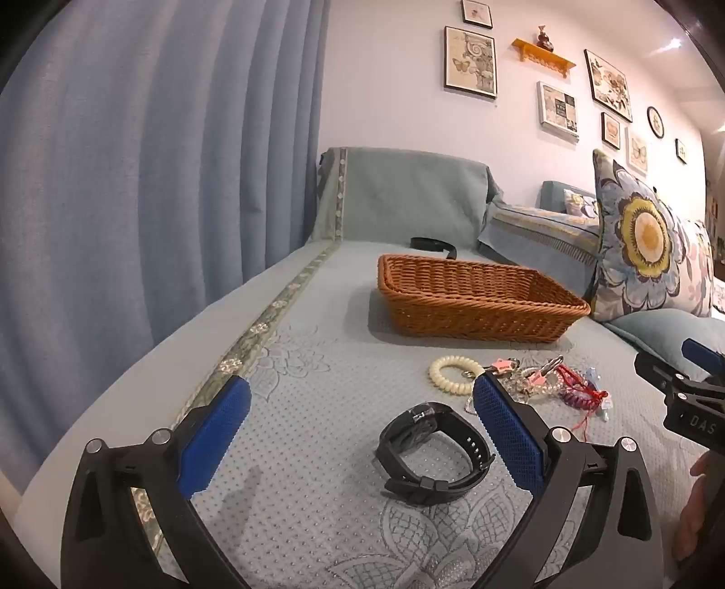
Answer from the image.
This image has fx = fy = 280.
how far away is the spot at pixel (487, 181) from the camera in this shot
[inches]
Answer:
around 46.7 inches
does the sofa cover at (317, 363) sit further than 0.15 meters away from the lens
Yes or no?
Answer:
yes
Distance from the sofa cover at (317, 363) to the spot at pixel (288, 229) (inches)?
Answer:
around 29.9 inches
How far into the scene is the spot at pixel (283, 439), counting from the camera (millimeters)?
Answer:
around 176 millimeters
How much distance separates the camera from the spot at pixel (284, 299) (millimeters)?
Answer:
around 437 millimeters
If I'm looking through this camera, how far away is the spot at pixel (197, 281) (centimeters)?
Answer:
around 47.6 centimeters
